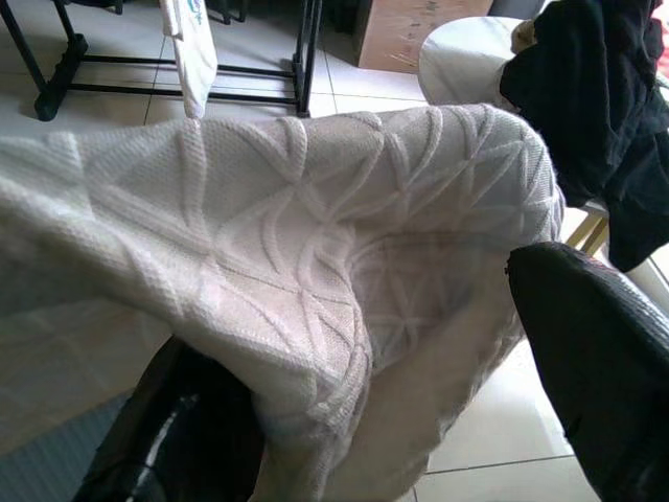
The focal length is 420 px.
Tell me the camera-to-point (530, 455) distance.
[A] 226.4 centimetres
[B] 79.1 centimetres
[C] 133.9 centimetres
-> B
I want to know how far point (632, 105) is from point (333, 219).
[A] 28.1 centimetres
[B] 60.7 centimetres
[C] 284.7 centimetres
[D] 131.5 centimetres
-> B
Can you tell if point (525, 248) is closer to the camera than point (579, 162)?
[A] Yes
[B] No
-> A
